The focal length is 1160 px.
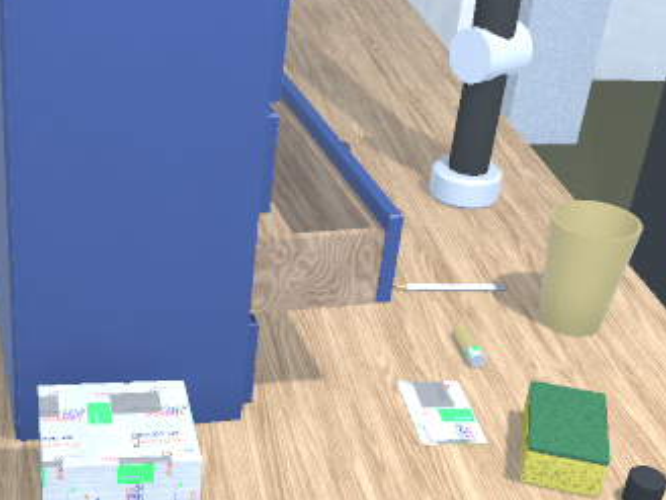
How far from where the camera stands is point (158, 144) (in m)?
0.806

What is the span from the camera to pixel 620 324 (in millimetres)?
1154

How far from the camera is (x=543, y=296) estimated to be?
44.53 inches

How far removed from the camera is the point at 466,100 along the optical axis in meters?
1.301

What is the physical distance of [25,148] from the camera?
773 millimetres

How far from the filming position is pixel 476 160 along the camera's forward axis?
1.327 meters

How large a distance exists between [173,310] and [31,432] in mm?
152

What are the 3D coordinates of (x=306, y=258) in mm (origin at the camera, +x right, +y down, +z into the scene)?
(-21, 6, 909)

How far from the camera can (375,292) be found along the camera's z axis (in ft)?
3.107

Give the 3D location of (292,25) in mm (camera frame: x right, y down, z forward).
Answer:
(-65, -353, 1858)

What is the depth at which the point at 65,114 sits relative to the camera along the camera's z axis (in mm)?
772
